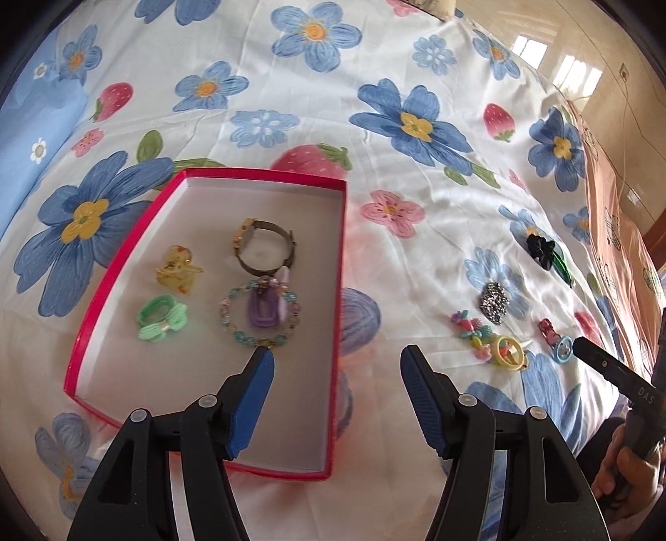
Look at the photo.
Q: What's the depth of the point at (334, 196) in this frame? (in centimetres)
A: around 29.3 centimetres
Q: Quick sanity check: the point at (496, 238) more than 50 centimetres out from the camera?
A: nope
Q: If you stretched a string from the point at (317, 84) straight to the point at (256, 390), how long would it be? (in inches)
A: around 20.8 inches
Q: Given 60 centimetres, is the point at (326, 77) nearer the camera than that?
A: yep
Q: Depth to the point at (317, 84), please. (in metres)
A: around 0.391 metres
